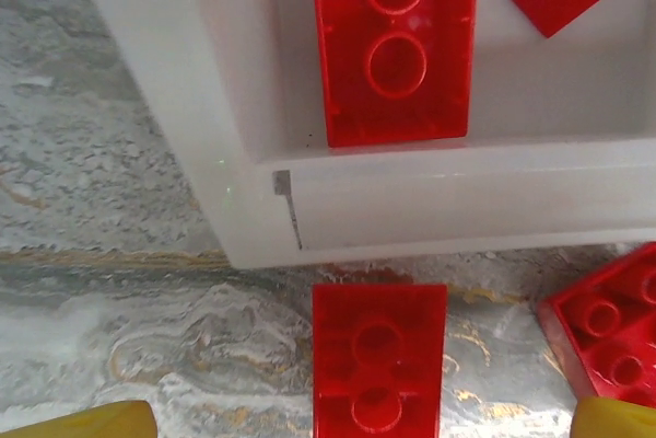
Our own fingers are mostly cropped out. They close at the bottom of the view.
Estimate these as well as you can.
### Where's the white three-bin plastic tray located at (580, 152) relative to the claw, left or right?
right

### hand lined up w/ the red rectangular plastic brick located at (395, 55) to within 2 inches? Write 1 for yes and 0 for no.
0

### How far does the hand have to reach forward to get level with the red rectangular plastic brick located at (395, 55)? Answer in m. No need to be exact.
approx. 0.03 metres

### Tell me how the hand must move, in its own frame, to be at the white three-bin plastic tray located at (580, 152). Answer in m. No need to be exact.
right 0.04 metres, up 0.06 metres, forward 0.01 metres

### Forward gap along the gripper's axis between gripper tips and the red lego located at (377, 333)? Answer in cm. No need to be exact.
approx. 2 centimetres

